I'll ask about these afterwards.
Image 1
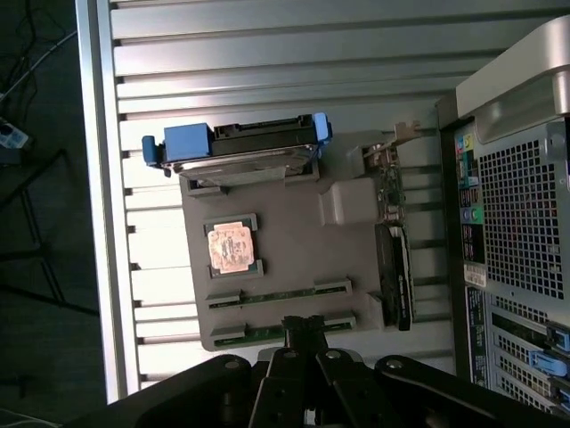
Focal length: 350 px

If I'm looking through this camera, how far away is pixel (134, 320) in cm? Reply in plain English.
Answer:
Estimated at 37.4 cm.
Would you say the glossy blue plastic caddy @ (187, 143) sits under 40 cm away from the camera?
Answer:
Yes
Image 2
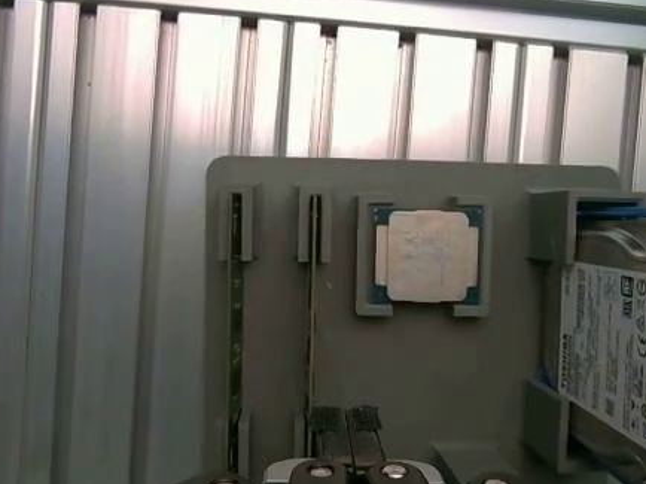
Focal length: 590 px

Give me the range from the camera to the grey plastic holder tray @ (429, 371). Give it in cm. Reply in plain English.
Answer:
It's roughly 29.3 cm from the lens.
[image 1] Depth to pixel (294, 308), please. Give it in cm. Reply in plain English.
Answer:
About 36.3 cm from the camera.
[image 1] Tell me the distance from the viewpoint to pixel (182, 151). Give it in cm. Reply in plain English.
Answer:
I'd estimate 21.2 cm.
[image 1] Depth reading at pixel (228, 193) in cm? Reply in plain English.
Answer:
That's 36.4 cm.
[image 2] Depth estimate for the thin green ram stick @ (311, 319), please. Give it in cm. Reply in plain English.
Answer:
It's about 28.1 cm away.
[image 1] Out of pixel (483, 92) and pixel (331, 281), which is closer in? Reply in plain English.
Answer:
That would be pixel (483, 92).
